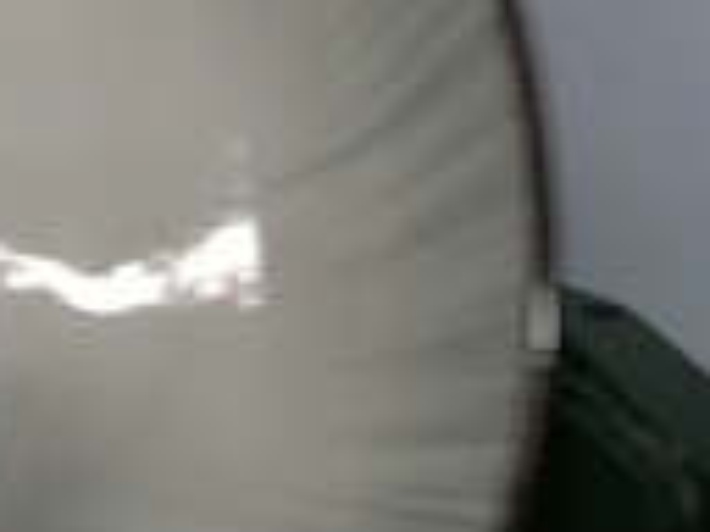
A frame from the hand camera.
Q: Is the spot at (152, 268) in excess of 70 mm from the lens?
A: Yes
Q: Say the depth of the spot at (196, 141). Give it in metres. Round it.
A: 0.12 m
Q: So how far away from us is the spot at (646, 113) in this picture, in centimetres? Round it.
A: 12 cm
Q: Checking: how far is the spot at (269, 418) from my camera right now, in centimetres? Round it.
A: 11 cm
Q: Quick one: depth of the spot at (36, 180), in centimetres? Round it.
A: 12 cm
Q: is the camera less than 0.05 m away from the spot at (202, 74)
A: No
